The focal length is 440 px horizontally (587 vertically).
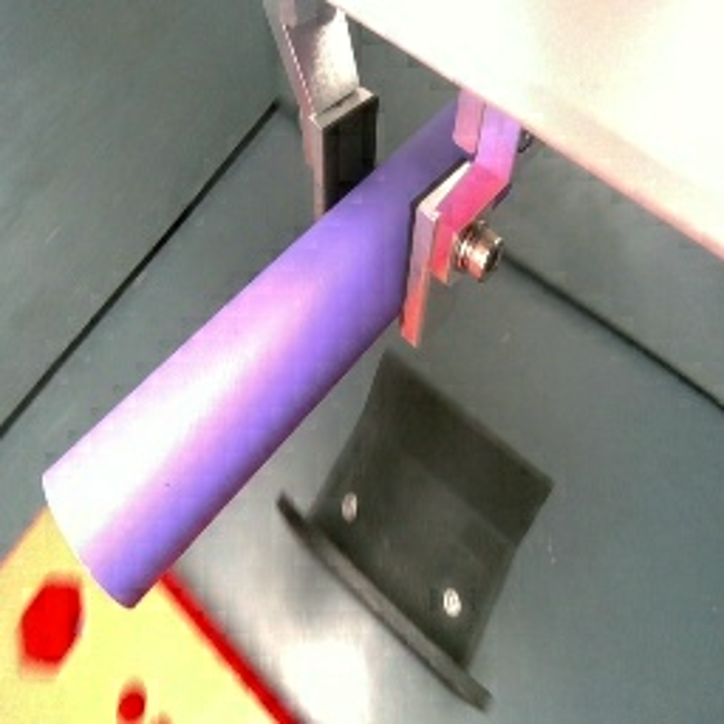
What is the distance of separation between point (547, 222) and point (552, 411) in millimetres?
108

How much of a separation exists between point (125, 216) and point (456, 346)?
0.270 m

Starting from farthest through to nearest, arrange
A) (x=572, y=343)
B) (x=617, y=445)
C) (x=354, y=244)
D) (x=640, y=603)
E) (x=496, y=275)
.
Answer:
(x=496, y=275)
(x=572, y=343)
(x=617, y=445)
(x=640, y=603)
(x=354, y=244)

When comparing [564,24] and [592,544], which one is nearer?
[564,24]

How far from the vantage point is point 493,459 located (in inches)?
10.71

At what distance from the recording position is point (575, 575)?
277 millimetres

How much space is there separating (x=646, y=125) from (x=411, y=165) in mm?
99

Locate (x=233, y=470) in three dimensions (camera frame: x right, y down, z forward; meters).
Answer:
(-0.032, 0.021, 0.120)

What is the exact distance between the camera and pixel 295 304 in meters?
0.128

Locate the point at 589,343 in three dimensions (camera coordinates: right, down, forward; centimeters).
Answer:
(17.8, -1.2, 33.2)

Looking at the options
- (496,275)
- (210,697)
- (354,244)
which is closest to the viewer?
(354,244)

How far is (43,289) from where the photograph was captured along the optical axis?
322mm

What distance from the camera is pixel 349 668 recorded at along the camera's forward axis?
26.4 cm

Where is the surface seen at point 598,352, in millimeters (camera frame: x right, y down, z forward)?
(183, -7, 329)

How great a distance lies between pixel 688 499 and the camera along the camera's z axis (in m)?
0.291

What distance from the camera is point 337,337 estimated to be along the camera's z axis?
133mm

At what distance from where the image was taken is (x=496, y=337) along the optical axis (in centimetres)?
33.5

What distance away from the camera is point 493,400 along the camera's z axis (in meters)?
0.318

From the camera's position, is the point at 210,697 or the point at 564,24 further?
the point at 210,697

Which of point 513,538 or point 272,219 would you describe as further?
point 272,219

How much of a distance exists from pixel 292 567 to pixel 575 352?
23.5 cm

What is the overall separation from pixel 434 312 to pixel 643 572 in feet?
0.764
